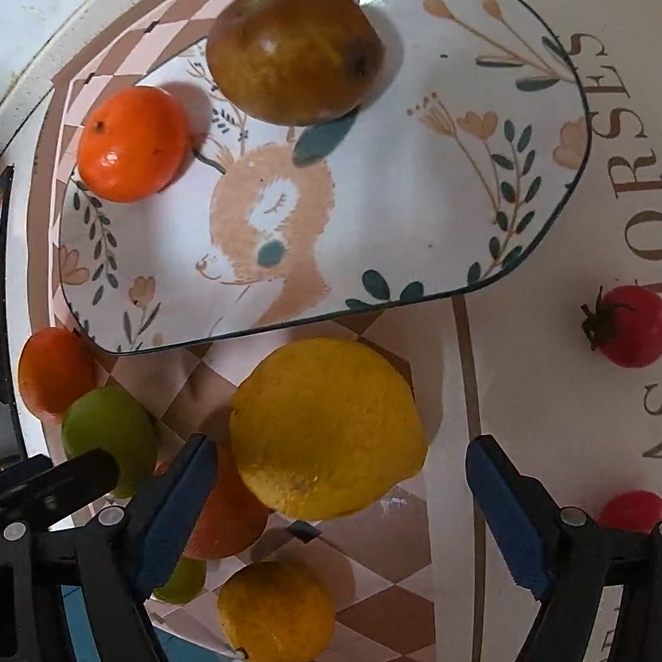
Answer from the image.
[request] If a loop walks image rows from top to bottom, which of the tangerine seen at x=136, y=142 or the large lemon seen at x=328, y=431 does it hit first?
[reply] the tangerine
[request] If the small lemon seen at x=277, y=615 tows the tangerine seen at x=136, y=142 behind it, which way is the pair heading in the image, left or right?
[reply] right
[request] If the image were wrongly displayed as its mirror image, which way would one look from the large lemon seen at x=328, y=431 to find the tangerine seen at x=136, y=142, left or right?
[reply] right
[request] When handing tools across in bottom-to-top image order, which of the tangerine seen at x=136, y=142 or the large lemon seen at x=328, y=431 passes over last?
[reply] the tangerine
